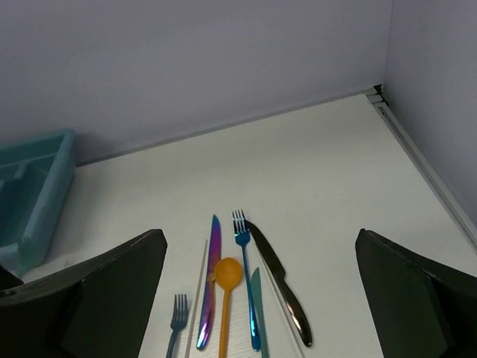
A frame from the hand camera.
Query: Is the list [the purple knife near 214,250, the black knife near 298,315] already sorted by image x from smallest to largest, with x growing rightward?
Result: yes
Query: Looking at a see-through print of this image from behind, is the purple knife near 214,250 to the left or right of the black knife near 298,315?
Result: right
Query: Treating the image as a 2D array with row 0 at the bottom, is the black knife near 298,315 in a lower-numbered row than the purple knife near 214,250?
Result: yes
